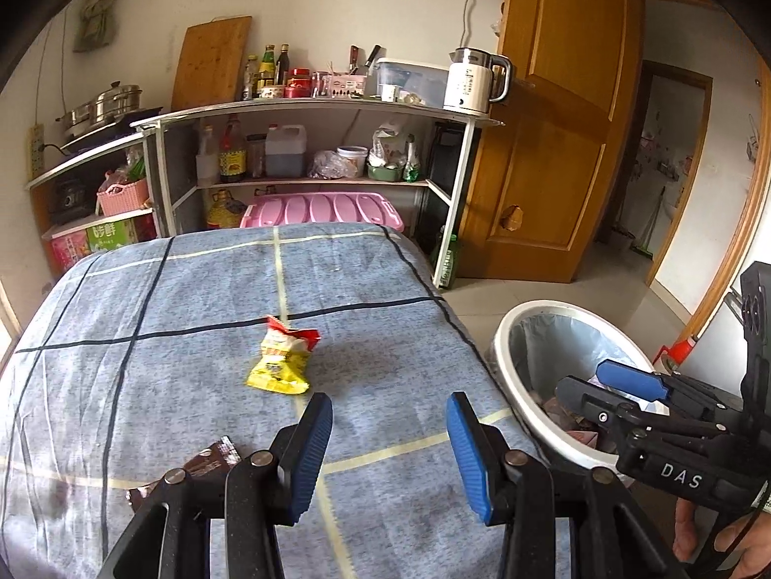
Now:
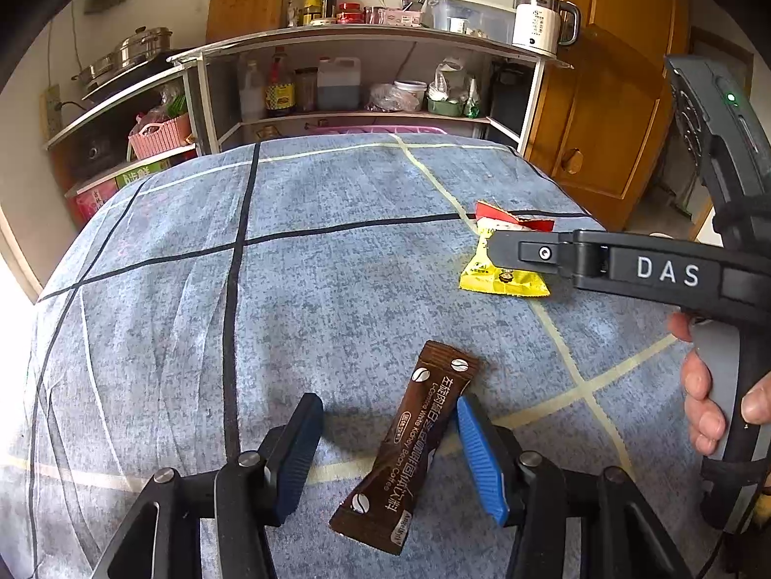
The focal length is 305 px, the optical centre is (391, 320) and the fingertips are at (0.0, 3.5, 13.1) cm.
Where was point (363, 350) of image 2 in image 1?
[174, 421]
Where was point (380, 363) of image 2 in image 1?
[180, 431]
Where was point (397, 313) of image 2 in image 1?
[198, 400]
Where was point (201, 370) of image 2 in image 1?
[99, 420]
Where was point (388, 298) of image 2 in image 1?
[196, 389]
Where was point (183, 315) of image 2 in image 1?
[96, 386]
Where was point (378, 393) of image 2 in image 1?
[173, 448]
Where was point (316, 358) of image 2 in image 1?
[150, 423]
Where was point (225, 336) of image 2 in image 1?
[113, 403]
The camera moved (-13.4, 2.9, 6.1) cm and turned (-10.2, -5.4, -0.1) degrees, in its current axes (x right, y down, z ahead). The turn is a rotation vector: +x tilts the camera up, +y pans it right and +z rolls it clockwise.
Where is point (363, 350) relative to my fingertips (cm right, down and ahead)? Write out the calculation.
In image 1: (174, 421)
Lens distortion: too large to triangulate
Depth by eye ≈ 14.1 cm
Right of the camera = (x - centre x) × depth / focal length = (363 - 391) × 14.1 / 305 = -1.3 cm
Down from the camera = (y - centre y) × depth / focal length = (350 - 320) × 14.1 / 305 = 1.4 cm
Offset = (right, down, depth) - fingertips = (-1.3, 1.4, 14.1) - (0.0, 3.5, 13.1) = (-1.3, -2.1, 1.0) cm
Would the fingertips close on that exact spot? no
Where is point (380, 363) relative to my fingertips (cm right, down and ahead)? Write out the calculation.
In image 1: (180, 431)
Lens distortion: too large to triangulate
Depth by eye ≈ 13.7 cm
Right of the camera = (x - centre x) × depth / focal length = (380 - 391) × 13.7 / 305 = -0.5 cm
Down from the camera = (y - centre y) × depth / focal length = (363 - 320) × 13.7 / 305 = 1.9 cm
Offset = (right, down, depth) - fingertips = (-0.5, 1.9, 13.7) - (0.0, 3.5, 13.1) = (-0.5, -1.6, 0.6) cm
Would the fingertips close on that exact spot? maybe
